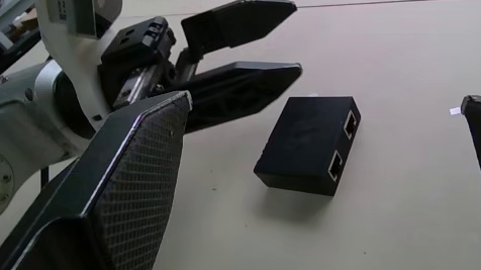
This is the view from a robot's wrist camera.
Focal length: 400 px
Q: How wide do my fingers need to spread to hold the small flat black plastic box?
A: approximately 0.048 metres
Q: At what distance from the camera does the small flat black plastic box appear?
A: approximately 0.221 metres
